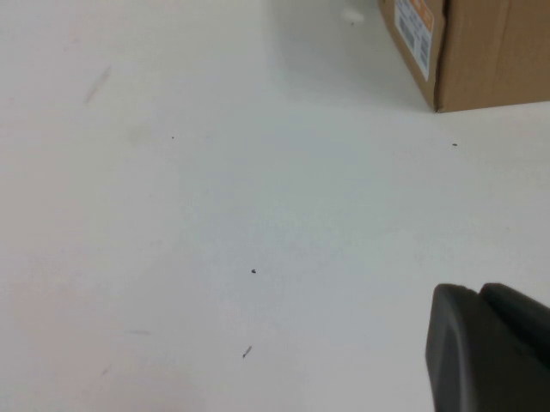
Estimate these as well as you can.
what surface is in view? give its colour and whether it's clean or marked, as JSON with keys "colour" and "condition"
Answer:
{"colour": "white", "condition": "marked"}
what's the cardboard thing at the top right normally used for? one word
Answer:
packaging
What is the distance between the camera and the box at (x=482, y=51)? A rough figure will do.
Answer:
12 inches
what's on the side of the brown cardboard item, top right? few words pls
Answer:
white and orange label with black print
